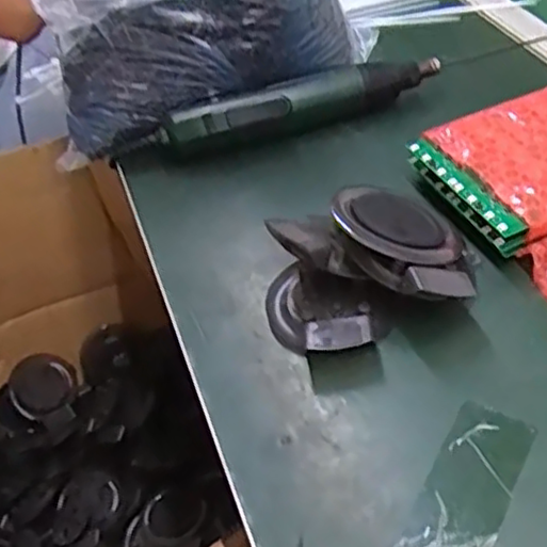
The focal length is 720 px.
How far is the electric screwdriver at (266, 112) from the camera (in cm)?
60.6
